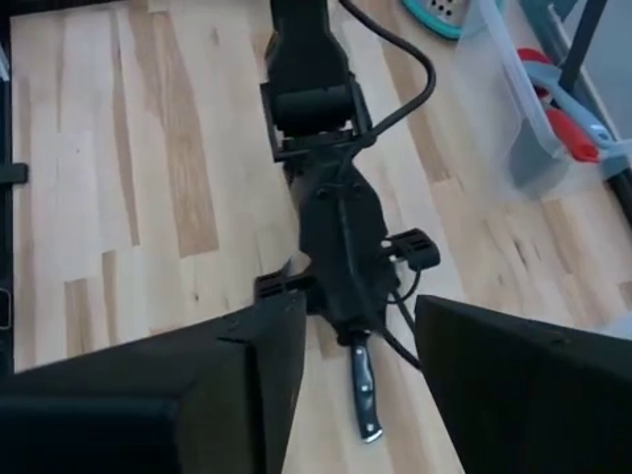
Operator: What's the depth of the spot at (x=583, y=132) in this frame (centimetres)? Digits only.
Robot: 37.6
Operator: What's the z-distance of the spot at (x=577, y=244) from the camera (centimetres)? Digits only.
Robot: 51.0
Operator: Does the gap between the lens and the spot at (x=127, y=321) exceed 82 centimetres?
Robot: No.
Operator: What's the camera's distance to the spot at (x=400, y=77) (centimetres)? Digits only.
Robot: 58.6
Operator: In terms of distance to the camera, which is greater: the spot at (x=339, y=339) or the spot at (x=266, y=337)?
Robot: spot at (x=339, y=339)
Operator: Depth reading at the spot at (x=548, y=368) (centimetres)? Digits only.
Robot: 6.0
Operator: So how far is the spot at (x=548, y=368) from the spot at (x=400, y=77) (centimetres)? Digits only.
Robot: 58.3
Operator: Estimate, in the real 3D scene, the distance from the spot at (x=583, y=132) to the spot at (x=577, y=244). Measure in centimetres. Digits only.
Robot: 18.5
